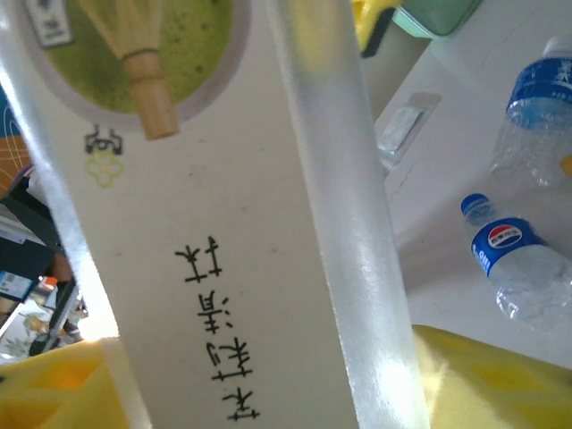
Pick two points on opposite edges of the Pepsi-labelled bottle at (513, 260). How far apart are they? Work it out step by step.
Real span: about 5.6 cm
Endpoints: (492, 284), (537, 235)
Apparent span = sqrt((537 - 492)^2 + (284 - 235)^2) = 67 px
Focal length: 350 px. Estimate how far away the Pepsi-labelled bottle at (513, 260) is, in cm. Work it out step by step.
Depth = focal length * real span / apparent span = 350 * 5.6 / 67 = 29.3 cm
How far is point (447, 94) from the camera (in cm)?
54.9
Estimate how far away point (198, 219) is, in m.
0.06
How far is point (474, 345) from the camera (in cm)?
7.7
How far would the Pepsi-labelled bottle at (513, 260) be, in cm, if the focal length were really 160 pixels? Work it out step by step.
Depth = focal length * real span / apparent span = 160 * 5.6 / 67 = 13.4 cm
